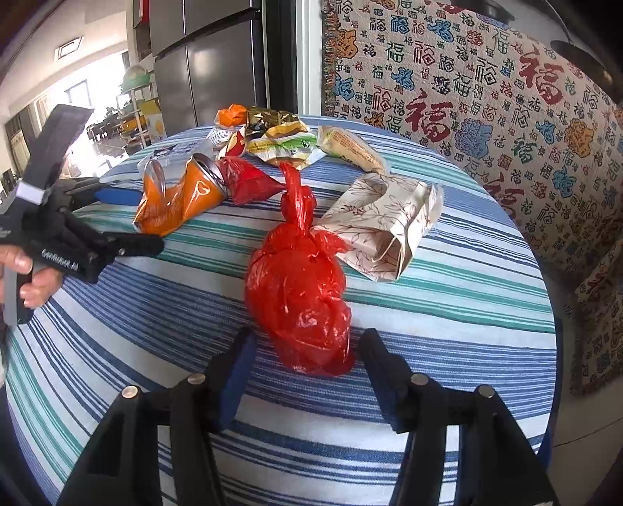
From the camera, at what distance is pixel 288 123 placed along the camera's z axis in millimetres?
230

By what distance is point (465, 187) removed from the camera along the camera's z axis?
25.2 cm

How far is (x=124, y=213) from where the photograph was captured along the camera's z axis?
20.3 cm

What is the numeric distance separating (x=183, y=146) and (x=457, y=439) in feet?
1.212

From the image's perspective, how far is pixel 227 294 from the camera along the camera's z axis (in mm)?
143

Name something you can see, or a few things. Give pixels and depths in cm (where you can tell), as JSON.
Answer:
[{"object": "round table", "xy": [448, 323], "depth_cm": 13.0}, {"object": "knotted red bag", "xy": [300, 296], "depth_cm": 9.9}, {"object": "folded paper bag", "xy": [386, 226], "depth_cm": 13.2}, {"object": "patterned blanket", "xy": [487, 97]}]

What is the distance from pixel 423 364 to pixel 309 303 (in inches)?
3.00

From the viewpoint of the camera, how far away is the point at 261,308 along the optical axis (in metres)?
0.104

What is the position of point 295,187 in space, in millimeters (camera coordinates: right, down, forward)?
(-7, -46, 131)

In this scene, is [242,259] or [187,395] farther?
[242,259]

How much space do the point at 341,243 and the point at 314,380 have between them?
76mm

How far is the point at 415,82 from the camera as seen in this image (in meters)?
0.390

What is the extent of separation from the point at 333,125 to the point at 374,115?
9.36 inches

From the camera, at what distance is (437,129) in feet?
1.451

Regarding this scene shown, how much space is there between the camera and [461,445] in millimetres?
52

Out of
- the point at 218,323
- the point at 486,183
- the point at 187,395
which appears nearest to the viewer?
the point at 187,395

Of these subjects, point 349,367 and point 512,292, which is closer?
point 349,367

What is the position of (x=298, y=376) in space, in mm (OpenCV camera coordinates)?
(-5, 54, 111)
